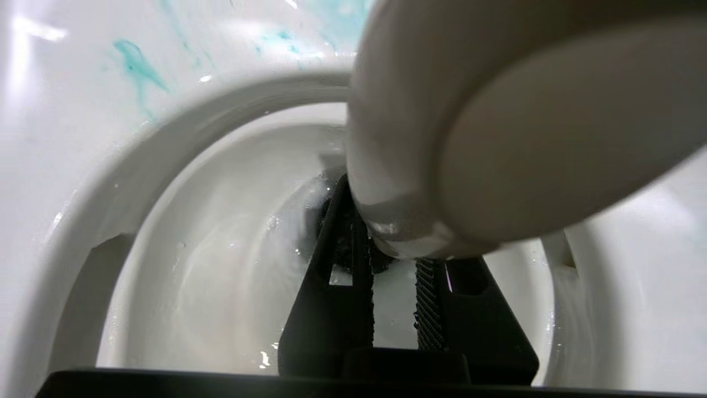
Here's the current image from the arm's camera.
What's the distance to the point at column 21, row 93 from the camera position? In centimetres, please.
15.3

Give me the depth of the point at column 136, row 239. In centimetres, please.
21.6

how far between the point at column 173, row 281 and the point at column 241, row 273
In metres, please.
0.055

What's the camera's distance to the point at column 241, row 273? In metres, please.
0.302

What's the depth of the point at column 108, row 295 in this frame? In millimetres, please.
213

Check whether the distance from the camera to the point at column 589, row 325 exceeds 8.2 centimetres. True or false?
true

